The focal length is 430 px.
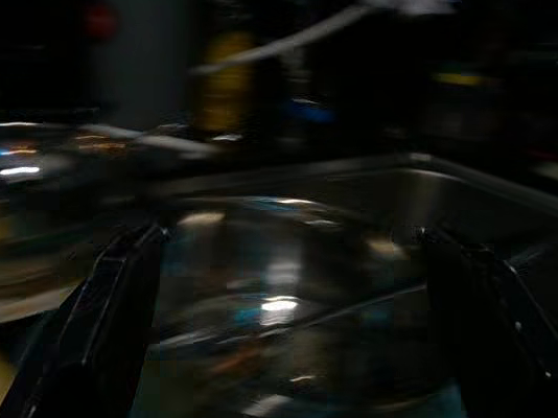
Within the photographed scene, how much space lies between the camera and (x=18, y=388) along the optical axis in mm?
62

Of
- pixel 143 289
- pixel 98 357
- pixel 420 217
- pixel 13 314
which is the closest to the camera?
pixel 98 357

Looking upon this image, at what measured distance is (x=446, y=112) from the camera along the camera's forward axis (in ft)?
2.798

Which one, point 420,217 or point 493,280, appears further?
point 420,217

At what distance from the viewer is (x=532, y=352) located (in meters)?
0.068

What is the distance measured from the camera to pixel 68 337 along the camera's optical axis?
67 millimetres

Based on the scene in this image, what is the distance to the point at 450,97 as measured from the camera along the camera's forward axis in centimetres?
84.1

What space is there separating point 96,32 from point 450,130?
699mm

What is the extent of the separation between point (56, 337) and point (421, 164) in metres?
0.759

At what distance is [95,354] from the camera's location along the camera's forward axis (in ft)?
0.217

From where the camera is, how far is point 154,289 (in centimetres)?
9.7

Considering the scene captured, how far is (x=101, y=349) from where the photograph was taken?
68mm

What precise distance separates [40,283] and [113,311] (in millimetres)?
226

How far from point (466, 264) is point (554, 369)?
2.6 cm

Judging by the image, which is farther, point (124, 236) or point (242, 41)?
point (242, 41)

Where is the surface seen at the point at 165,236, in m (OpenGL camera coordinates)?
(-0.028, -0.007, -0.103)

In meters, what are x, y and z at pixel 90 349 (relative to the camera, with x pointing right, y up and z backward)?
(-0.030, -0.022, -0.066)
